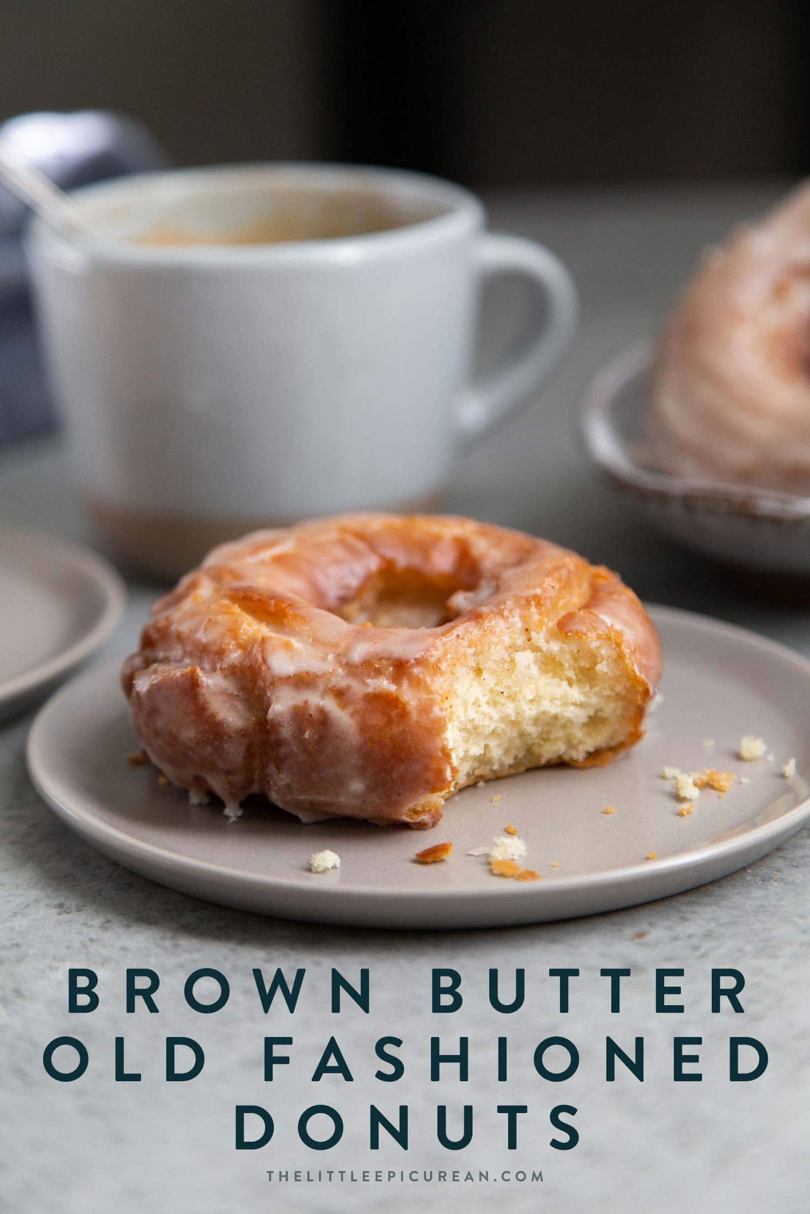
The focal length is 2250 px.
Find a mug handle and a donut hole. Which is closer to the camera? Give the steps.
Mug handle: pixel (534, 341), depth ≈ 53.1 cm
Donut hole: pixel (409, 599), depth ≈ 40.7 cm
Comparison: 40.7 < 53.1
Closer to the camera: donut hole
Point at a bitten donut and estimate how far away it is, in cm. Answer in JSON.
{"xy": [385, 664], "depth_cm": 35.9}
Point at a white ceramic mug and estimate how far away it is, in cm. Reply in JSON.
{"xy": [276, 343], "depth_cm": 45.7}
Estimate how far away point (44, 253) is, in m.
0.472
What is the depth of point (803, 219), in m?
0.501
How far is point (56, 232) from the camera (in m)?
0.470
